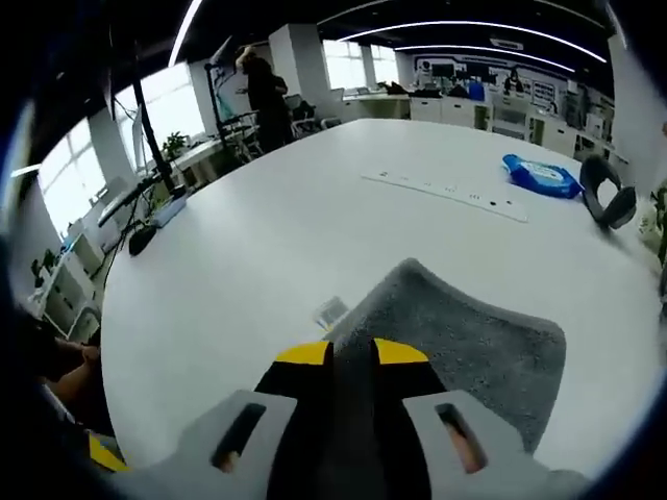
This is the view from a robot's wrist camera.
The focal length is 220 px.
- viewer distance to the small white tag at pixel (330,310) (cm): 18.7
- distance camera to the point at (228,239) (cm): 30.7
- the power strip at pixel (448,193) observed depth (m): 0.309
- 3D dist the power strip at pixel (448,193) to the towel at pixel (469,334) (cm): 23.6
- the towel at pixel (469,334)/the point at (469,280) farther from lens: point at (469,280)
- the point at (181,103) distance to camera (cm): 258.5
